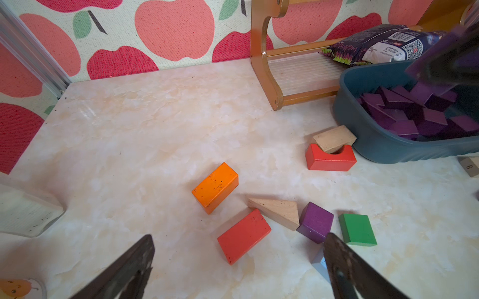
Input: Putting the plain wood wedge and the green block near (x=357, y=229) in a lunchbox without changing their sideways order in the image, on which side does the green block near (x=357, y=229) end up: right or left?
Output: right
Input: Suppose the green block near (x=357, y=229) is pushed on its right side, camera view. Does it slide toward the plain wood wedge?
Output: yes
